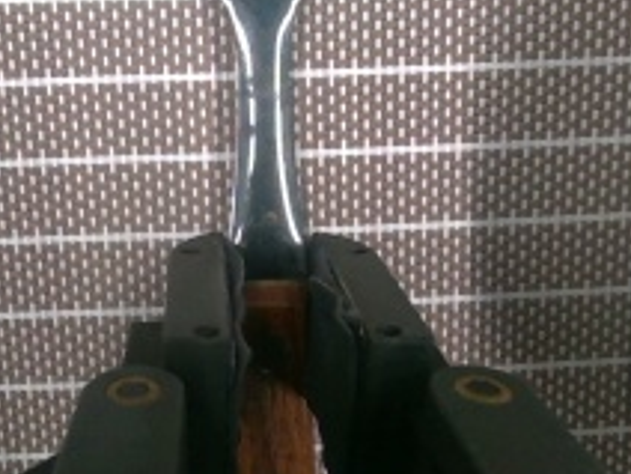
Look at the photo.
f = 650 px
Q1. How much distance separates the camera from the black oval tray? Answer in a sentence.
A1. I can't see the black oval tray here.

